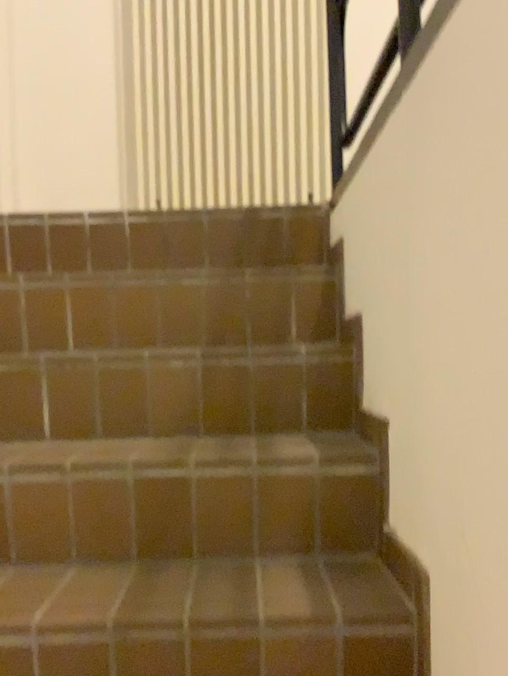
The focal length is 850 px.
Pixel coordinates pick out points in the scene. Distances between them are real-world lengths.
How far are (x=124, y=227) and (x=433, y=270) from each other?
1407 mm

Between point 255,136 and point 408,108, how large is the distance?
2.18m

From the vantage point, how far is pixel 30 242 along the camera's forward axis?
230 centimetres

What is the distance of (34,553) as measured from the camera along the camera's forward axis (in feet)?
4.68

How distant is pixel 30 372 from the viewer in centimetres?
186

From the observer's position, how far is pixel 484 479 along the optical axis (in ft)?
2.80

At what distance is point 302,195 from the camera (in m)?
3.37

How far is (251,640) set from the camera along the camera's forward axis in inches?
45.1

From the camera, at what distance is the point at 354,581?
136 centimetres

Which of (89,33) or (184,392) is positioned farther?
(89,33)

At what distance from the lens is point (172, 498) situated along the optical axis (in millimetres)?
1419

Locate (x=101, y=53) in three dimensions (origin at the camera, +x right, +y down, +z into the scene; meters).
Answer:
(-0.62, -1.16, 3.52)

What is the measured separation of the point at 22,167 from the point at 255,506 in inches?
95.3

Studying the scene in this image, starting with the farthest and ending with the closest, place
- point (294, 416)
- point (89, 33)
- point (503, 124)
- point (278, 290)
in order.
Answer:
point (89, 33)
point (278, 290)
point (294, 416)
point (503, 124)

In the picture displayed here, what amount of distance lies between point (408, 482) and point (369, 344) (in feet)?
1.29

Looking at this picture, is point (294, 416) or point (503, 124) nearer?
point (503, 124)

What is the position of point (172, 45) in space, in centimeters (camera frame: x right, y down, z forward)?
(-32, -115, 339)

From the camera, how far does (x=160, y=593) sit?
50.7 inches

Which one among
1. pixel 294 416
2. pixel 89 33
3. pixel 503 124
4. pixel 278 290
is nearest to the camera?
pixel 503 124

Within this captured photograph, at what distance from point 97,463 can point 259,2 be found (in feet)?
8.07

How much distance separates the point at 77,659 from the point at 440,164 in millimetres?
813

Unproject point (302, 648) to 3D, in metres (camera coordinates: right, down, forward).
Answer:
(0.07, 0.43, 1.14)

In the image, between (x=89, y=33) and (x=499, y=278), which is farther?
(x=89, y=33)
